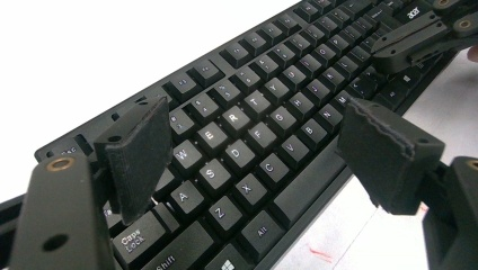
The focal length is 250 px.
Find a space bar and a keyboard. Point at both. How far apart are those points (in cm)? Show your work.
Space bar: pixel (295, 198), depth ≈ 13.5 cm
Keyboard: pixel (256, 174), depth ≈ 14.2 cm
Gap in the image plane ≈ 2.5 cm
Depth gap = 14.2 - 13.5 = 0.7 cm
Distance = √(gap in the image plane² + depth gap²) = √(2.5² + 0.7²) = 2.6 cm
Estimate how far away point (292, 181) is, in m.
0.139
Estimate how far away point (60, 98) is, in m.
0.164
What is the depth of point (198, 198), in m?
0.127
